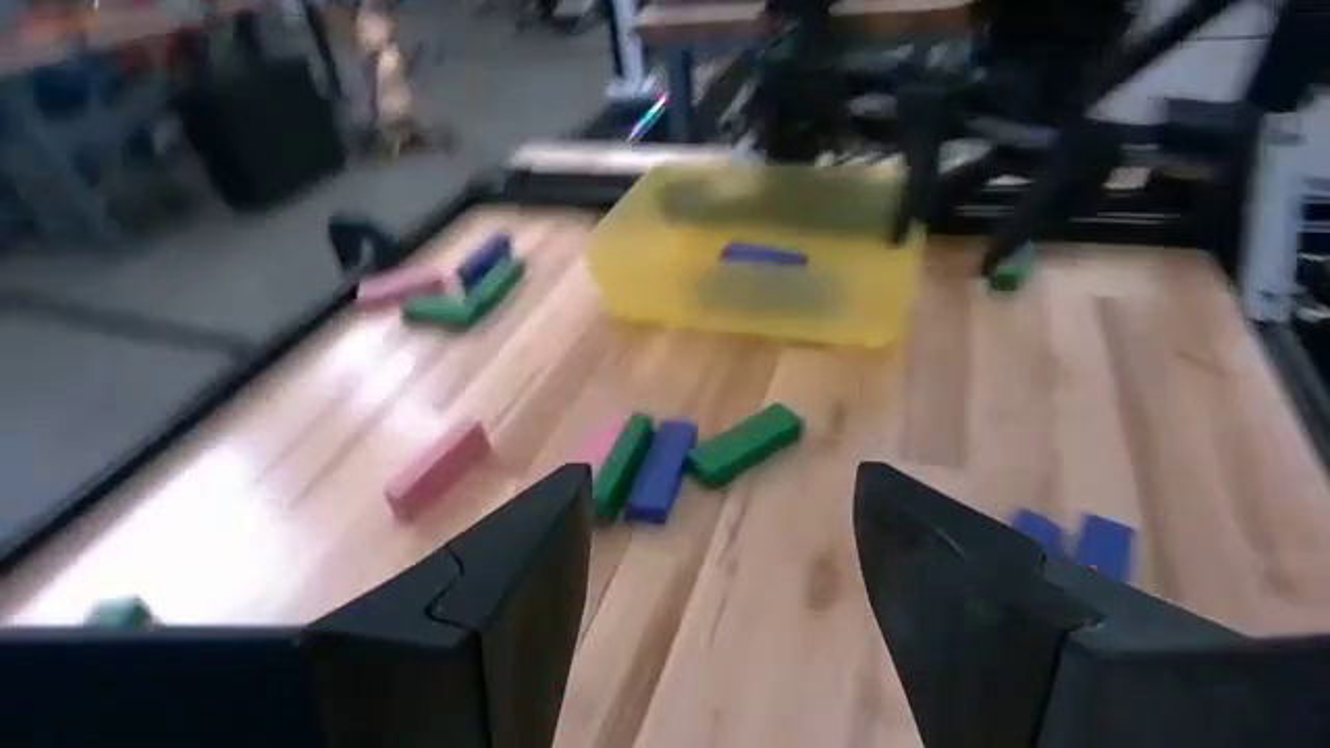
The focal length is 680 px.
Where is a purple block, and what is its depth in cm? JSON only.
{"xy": [657, 481], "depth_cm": 40.0}
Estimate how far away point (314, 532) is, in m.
0.415
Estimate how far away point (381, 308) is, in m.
0.625
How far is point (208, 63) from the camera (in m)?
3.290
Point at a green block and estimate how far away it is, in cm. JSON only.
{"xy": [769, 429], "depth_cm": 42.6}
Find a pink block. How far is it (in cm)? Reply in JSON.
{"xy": [460, 449], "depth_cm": 43.6}
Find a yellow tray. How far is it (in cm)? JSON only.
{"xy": [676, 281], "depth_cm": 51.9}
